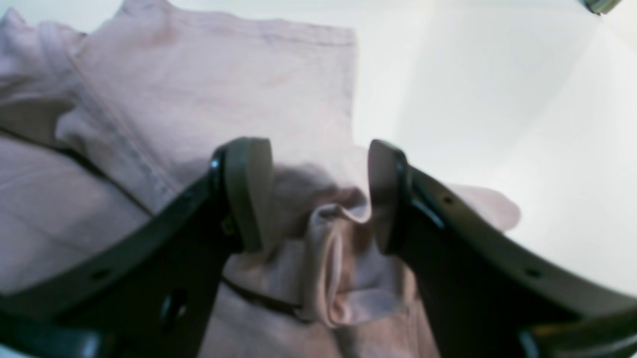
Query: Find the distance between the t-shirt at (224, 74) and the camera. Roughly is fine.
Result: 154 mm.
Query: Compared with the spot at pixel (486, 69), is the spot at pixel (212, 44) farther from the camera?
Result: No.
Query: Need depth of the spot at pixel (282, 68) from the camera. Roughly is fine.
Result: 174 mm.
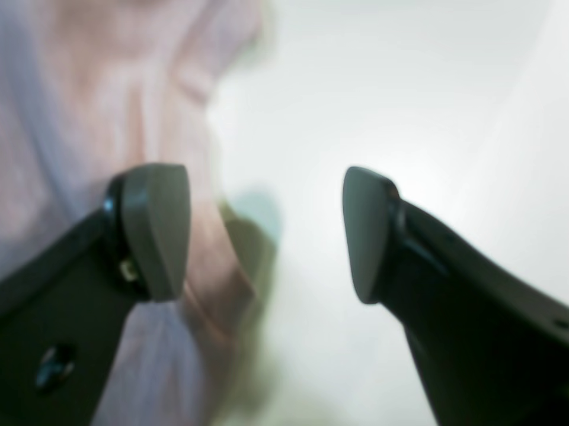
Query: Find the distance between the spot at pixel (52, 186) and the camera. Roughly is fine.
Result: 123 mm.
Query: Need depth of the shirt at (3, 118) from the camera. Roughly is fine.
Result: 123 mm.
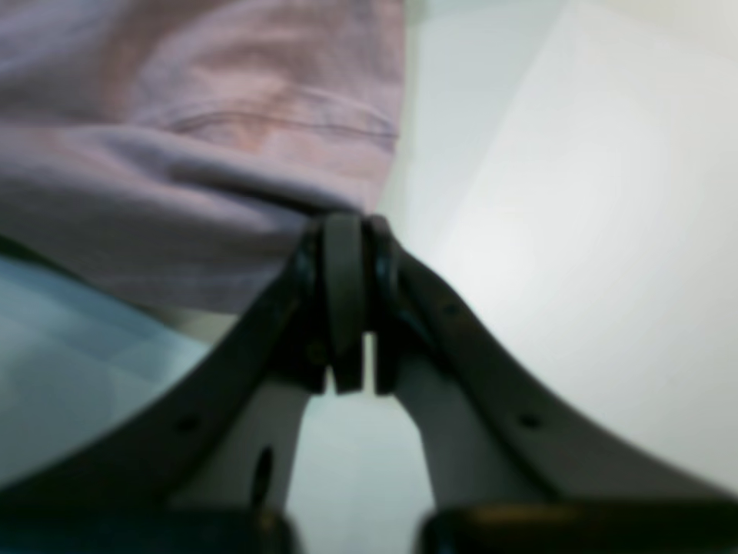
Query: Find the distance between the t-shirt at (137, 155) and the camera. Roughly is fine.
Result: 141 mm.
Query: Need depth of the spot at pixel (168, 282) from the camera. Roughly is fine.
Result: 151 mm.
